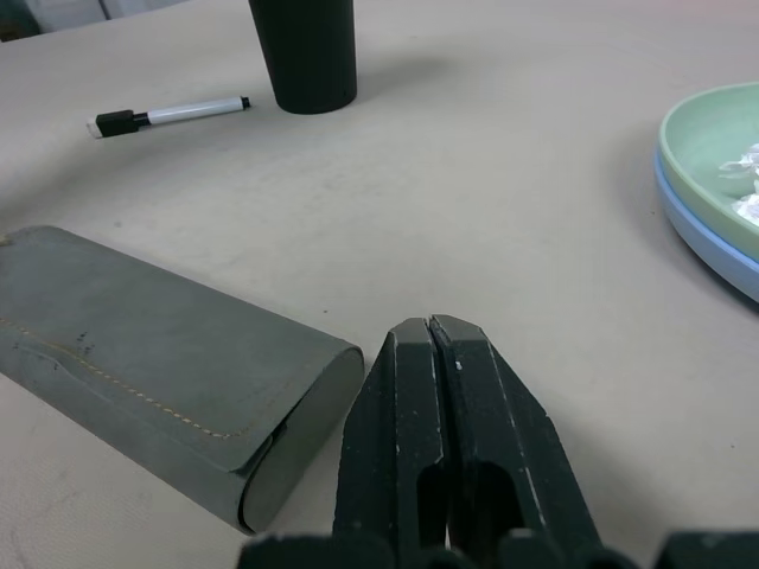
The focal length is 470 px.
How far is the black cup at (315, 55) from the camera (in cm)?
28.2
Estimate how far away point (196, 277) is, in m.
0.185
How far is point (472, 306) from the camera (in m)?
0.163
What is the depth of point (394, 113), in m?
0.283
